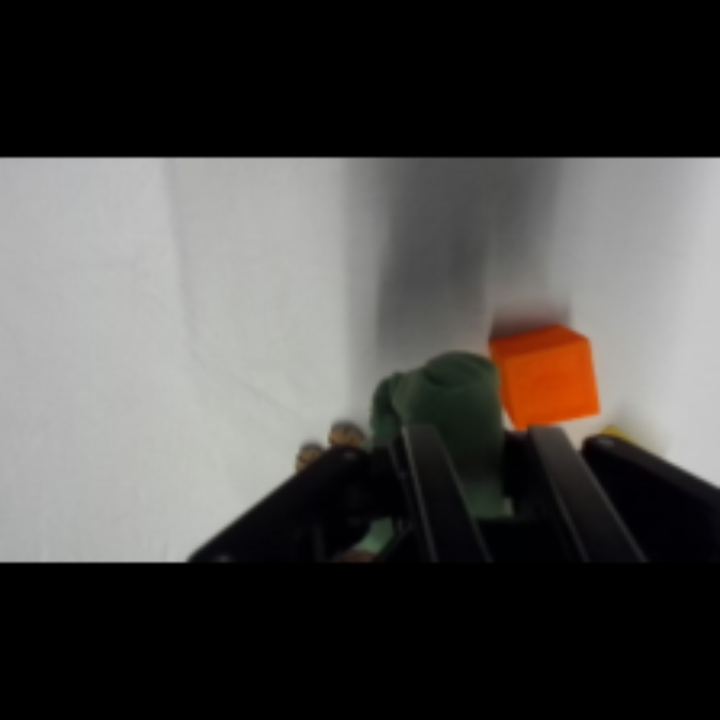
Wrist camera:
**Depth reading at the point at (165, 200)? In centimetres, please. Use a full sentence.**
From where the picture was taken, the point at (165, 200) is about 30.5 cm away.

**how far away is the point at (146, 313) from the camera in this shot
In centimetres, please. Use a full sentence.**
Looking through the camera, the point at (146, 313) is about 33.2 cm away.

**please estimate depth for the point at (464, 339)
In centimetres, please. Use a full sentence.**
From the lens, the point at (464, 339) is about 31.2 cm away.

